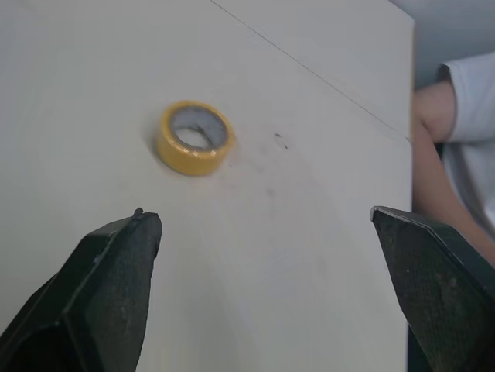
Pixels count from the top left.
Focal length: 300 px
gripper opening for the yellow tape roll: 4.2 cm
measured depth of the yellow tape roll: 17.6 cm
